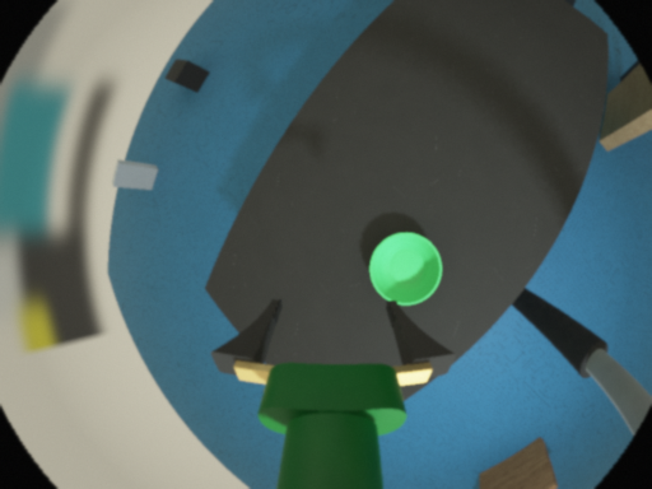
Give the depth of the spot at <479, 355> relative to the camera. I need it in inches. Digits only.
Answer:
34.7
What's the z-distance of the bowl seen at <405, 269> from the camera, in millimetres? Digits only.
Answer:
360
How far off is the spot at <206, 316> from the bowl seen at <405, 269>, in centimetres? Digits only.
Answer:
187.6
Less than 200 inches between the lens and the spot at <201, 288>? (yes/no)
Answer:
Yes.
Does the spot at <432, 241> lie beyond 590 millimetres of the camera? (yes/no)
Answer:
No.
